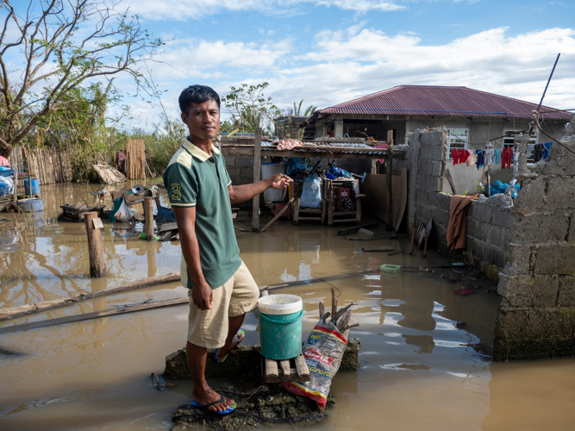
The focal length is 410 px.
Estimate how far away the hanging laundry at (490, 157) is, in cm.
795.5
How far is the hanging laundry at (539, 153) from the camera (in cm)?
737.5
